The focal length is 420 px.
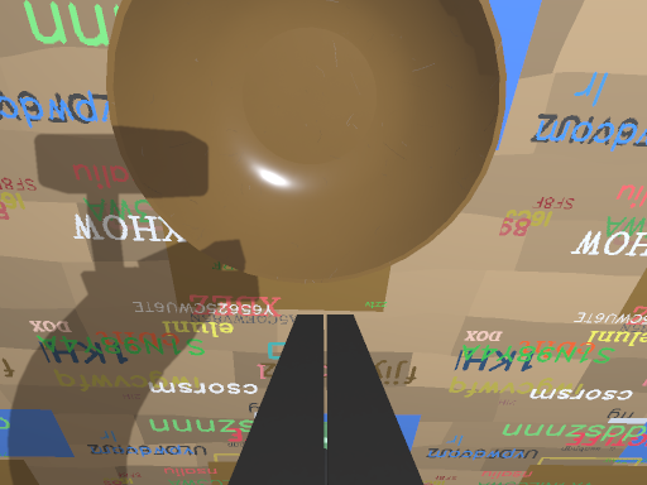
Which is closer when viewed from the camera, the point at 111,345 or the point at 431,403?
the point at 111,345

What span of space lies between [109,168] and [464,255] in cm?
24.7

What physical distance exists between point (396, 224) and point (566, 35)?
5.33 inches

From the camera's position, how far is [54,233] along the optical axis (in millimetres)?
291

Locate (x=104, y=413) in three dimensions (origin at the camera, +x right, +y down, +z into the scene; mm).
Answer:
(-210, 164, 404)

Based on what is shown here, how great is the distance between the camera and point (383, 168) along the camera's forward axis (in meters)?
0.26

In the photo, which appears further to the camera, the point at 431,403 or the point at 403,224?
the point at 431,403

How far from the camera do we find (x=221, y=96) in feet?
0.77

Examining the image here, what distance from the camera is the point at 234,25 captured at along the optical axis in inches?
8.38

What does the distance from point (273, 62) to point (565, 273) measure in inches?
10.14

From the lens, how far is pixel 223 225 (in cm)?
24.5

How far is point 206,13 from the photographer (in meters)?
0.20

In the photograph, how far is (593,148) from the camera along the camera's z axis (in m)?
0.26

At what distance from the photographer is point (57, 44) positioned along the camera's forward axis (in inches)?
8.88

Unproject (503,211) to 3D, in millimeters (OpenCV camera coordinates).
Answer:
(123, -21, 287)

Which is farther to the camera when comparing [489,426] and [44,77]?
[489,426]

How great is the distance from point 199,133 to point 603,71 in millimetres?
230
